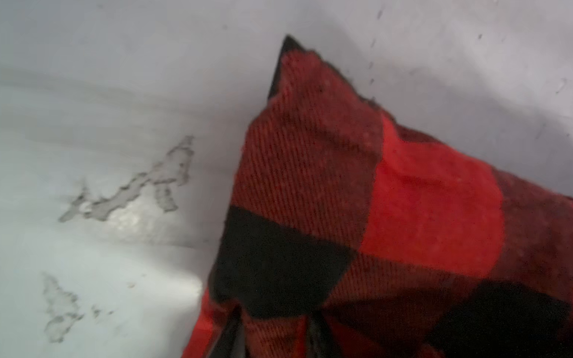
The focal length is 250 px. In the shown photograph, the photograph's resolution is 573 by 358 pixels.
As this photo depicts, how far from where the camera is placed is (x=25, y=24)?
0.059m

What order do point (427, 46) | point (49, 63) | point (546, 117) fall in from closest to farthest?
point (49, 63) → point (427, 46) → point (546, 117)

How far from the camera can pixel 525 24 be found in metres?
0.094

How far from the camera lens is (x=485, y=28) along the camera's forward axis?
9.1cm

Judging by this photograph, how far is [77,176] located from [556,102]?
186 mm

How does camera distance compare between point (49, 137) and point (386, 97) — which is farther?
point (386, 97)

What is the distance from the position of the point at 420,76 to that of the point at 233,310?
10.0cm

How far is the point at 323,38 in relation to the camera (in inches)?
3.07

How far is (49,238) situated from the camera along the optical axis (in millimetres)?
77

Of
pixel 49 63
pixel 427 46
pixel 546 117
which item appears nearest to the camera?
pixel 49 63

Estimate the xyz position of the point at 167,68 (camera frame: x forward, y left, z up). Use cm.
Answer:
(7.0, 3.4, 2.9)

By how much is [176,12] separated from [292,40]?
0.033 metres

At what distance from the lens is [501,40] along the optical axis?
0.094m

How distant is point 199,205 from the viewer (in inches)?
3.39

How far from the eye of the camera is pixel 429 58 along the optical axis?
0.293ft

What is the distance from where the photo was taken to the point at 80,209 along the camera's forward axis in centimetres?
7.7

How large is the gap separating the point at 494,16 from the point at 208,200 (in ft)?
0.387

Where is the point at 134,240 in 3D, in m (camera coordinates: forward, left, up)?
(0.084, 0.052, -0.020)

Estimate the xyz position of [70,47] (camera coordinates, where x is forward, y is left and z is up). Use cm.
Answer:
(6.3, 5.6, 3.2)

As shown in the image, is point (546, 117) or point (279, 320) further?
point (546, 117)

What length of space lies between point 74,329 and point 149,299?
28 millimetres

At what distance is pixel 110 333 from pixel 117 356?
0.47 inches
